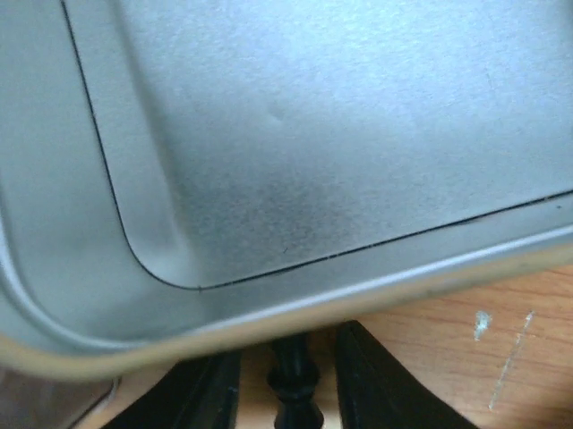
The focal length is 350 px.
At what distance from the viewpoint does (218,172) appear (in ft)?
0.318

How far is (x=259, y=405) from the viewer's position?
9.8 centimetres

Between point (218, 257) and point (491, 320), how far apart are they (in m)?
0.078

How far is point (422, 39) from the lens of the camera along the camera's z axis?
0.097m

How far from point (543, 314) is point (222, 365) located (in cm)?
8.9

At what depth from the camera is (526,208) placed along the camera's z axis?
0.312 ft

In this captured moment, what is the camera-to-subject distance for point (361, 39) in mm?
98

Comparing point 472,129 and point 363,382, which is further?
point 472,129

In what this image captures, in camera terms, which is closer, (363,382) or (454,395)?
(363,382)

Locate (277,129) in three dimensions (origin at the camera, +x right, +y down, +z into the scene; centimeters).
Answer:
(-0.2, -2.4, 9.8)

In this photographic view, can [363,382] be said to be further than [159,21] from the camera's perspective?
No

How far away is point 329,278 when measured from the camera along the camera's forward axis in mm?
92

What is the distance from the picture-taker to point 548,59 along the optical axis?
0.316 feet

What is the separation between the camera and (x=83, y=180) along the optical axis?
9.6 centimetres

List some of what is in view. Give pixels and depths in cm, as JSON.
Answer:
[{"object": "silver tin", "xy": [313, 161], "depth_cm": 9.7}]

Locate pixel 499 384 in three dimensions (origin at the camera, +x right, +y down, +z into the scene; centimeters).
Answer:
(6.0, 4.7, 9.7)

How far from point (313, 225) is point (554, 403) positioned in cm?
8.4

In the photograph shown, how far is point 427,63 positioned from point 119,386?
0.413ft
